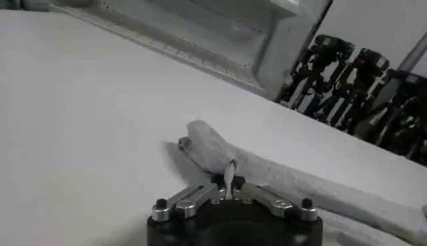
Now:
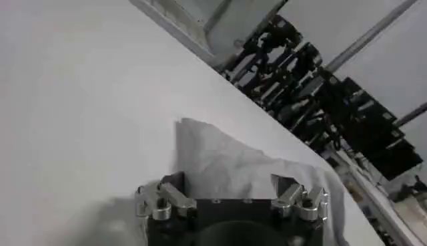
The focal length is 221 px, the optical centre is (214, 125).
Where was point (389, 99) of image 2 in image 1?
out of view
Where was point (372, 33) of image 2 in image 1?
out of view
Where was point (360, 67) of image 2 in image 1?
out of view
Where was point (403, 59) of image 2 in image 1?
out of view
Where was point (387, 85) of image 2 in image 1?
out of view
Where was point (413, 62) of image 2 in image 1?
out of view
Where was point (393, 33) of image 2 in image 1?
out of view
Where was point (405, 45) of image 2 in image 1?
out of view
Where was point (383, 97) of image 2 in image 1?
out of view
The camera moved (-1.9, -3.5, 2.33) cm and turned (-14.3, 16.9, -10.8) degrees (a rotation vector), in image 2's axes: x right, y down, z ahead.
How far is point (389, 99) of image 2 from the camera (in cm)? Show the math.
Same point in image 1: out of view, so can't triangulate
Depth ~ 227.9 cm
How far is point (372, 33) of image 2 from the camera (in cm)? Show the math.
Same point in image 1: out of view, so can't triangulate
Depth ~ 173.0 cm
